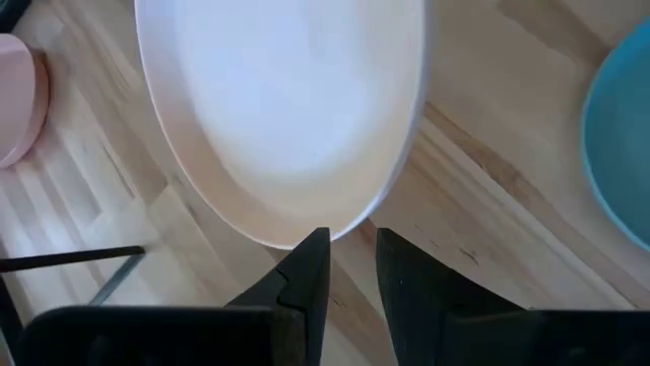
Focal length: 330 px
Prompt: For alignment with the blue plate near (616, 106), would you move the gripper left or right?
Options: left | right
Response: right

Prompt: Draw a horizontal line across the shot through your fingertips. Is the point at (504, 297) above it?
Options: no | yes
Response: no

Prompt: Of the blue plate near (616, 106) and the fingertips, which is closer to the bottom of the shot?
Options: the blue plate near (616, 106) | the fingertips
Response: the fingertips

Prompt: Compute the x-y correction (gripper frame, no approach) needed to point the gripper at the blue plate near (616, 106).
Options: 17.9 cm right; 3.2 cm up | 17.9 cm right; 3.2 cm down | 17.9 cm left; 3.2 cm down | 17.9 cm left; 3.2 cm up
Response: 17.9 cm right; 3.2 cm up

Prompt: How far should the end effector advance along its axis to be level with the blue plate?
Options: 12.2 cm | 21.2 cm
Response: 12.2 cm

